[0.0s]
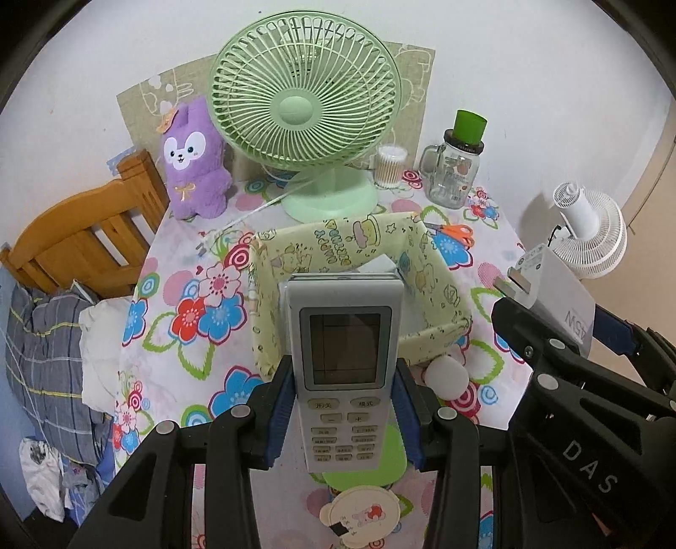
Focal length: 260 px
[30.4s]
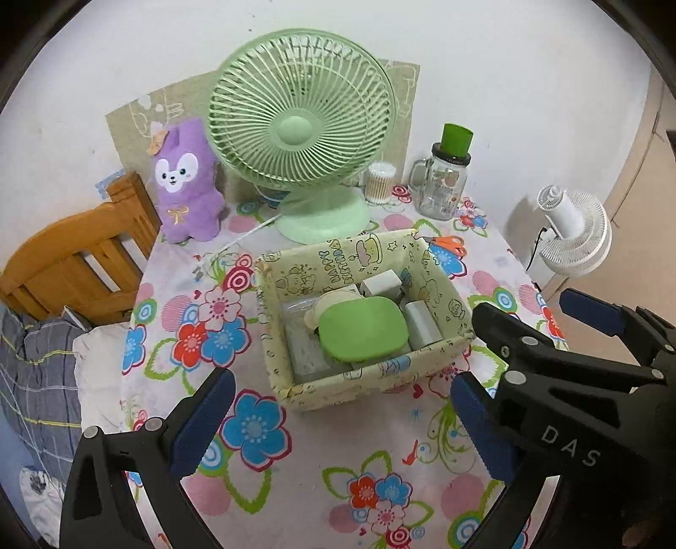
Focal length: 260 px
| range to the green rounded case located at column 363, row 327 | 26.7 centimeters |
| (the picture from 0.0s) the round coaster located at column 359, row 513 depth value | 19.4 centimeters |
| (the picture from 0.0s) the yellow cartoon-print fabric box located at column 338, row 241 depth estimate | 29.8 centimeters |
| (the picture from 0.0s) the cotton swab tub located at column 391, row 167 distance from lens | 43.1 centimeters |
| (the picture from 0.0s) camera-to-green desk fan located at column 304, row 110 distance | 20.9 centimeters |
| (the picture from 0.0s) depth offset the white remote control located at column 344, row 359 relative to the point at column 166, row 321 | -21.4 centimeters |
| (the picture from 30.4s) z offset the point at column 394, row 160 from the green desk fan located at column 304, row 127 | 28.1 centimeters |
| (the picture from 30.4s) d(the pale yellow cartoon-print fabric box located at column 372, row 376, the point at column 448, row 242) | 33.4 centimeters |
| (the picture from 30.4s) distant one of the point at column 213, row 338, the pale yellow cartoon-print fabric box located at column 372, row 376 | the point at column 213, row 338 |
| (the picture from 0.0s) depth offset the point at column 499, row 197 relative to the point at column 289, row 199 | 19.0 centimeters |
